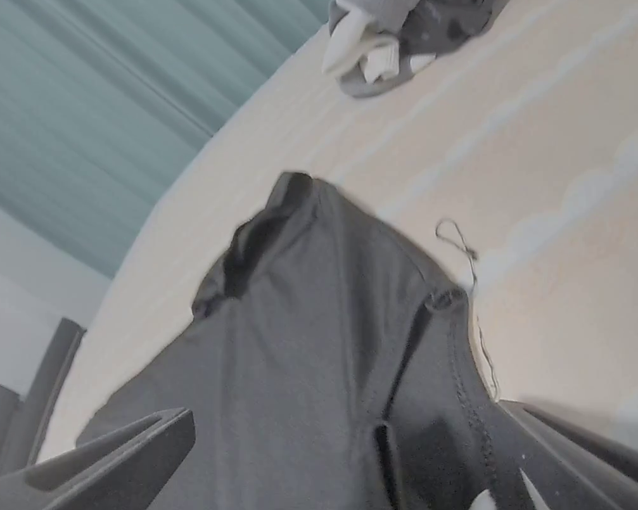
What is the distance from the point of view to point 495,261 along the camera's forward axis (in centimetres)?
12.3

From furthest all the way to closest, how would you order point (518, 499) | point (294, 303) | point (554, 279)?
point (294, 303), point (554, 279), point (518, 499)

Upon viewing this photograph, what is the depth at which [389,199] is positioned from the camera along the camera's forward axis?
0.196 m

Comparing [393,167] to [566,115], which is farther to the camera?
[393,167]

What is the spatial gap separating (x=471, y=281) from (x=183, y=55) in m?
1.696

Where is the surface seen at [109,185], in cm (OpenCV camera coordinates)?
(-130.6, -42.4, 181.8)

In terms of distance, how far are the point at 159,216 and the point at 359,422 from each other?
1169 millimetres

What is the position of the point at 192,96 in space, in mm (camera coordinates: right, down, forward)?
(-636, -785, 1485)

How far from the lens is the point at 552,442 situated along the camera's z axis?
0.193 ft

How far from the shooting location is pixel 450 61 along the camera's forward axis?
231 millimetres

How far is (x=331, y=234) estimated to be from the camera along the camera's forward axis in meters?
0.210

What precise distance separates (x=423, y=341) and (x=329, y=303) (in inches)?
2.55

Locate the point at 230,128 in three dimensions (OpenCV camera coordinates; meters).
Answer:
(-0.297, -0.418, 1.029)

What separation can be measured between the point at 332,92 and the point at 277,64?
1228 mm

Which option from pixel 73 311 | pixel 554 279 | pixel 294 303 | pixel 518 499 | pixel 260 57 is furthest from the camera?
pixel 73 311

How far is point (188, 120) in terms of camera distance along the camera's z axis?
156.8 cm

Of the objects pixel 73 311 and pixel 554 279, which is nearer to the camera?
pixel 554 279

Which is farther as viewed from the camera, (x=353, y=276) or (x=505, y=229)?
(x=353, y=276)

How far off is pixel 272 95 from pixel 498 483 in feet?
2.836

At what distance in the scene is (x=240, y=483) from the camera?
0.151 m

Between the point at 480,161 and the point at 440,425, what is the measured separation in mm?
128

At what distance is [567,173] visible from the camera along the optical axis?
0.374 ft

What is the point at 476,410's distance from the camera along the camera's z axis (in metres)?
0.098
